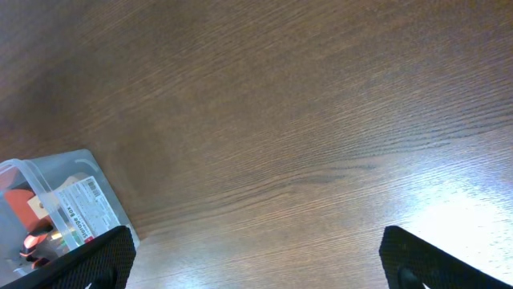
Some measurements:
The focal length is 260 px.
Is the separation between the printed label seen at (84, 203) and the tool tip below 20 cm?
No

